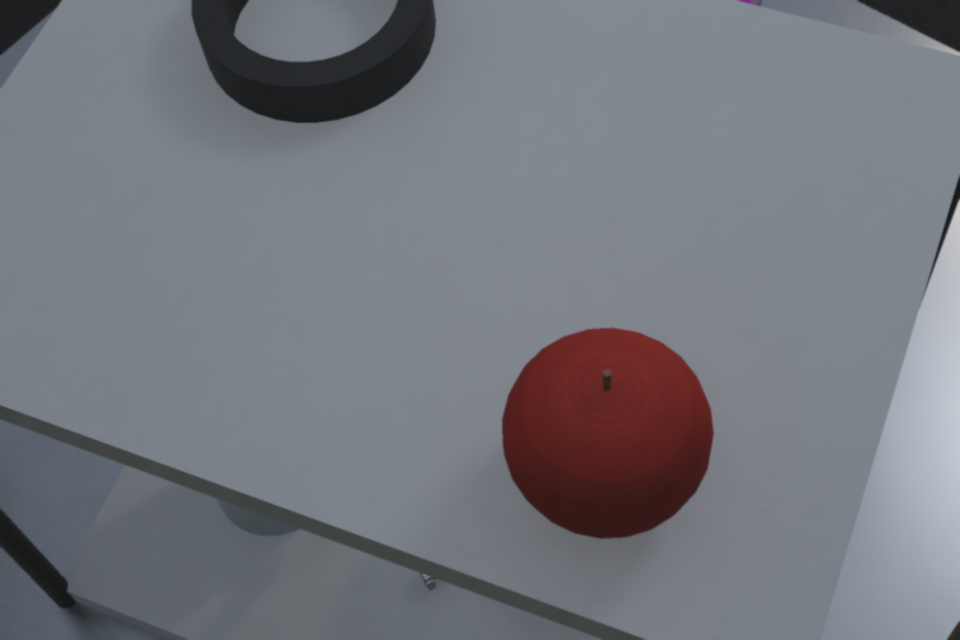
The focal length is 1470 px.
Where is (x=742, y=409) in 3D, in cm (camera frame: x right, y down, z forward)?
(9.6, 3.3, 53.4)

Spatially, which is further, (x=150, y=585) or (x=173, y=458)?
(x=150, y=585)

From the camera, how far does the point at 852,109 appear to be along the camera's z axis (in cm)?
59.7

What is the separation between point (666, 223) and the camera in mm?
576

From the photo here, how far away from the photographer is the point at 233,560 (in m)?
0.82

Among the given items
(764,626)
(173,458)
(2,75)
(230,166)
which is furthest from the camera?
(2,75)

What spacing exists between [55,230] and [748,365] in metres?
0.28

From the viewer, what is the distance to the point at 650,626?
496 millimetres

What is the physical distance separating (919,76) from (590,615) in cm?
26.8

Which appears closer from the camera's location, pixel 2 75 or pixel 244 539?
pixel 244 539

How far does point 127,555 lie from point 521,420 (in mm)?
423

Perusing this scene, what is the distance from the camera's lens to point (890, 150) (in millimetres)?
586

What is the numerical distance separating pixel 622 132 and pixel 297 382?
0.554ft

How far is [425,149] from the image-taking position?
1.978ft

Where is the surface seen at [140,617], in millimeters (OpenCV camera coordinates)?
(-188, 164, 810)

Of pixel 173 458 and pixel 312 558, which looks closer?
pixel 173 458

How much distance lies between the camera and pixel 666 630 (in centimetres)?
49.5

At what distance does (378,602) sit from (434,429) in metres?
0.29

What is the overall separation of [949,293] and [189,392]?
52.4 cm

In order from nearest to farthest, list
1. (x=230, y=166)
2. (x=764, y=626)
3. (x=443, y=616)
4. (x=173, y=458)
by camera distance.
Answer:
1. (x=764, y=626)
2. (x=173, y=458)
3. (x=230, y=166)
4. (x=443, y=616)

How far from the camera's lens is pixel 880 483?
83.6cm

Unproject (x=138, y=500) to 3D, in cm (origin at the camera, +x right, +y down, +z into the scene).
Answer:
(-19.7, 10.4, 84.6)

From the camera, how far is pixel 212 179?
603 mm
